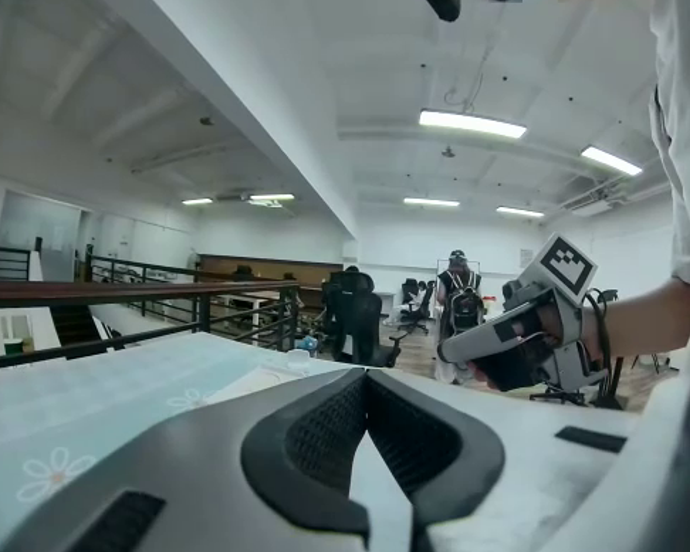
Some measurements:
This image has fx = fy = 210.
Seen from the camera, the point at (406,85) lies at a depth of 2.1m.
From the look of it, the point at (340,71) is 2.1m from the camera.
Of the point at (280,341) and the point at (364,146), the one sitting further away is the point at (364,146).
